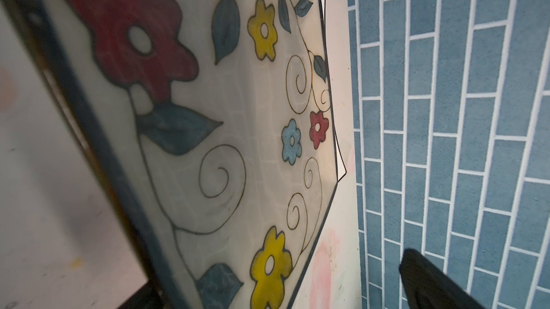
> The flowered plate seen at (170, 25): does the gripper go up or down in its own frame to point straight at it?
up
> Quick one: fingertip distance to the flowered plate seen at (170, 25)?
around 4.2 in
